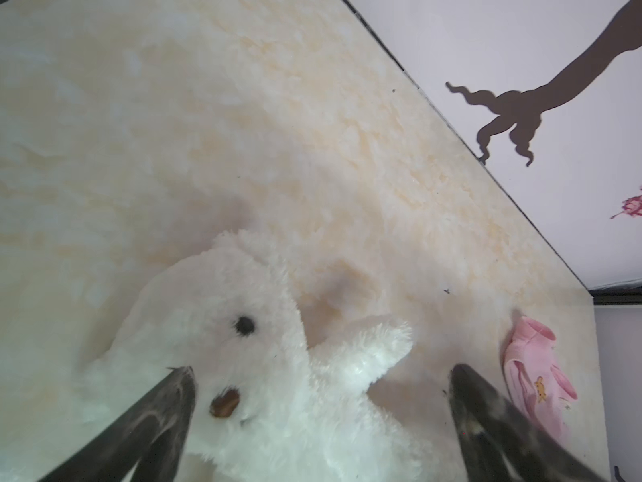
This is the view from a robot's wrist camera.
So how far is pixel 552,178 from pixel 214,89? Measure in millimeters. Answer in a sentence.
The actual distance between pixel 552,178 and pixel 214,89 is close to 673 mm.
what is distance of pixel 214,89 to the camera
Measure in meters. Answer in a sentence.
From the viewpoint of this photo, pixel 214,89 is 0.273 m away.
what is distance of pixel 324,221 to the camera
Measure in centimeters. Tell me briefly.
The camera sees pixel 324,221 at a depth of 31.4 cm.
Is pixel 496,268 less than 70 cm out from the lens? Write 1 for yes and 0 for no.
1
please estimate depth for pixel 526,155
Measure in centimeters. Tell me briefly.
The range from the camera to pixel 526,155 is 55.0 cm.
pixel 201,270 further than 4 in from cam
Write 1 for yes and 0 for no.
1
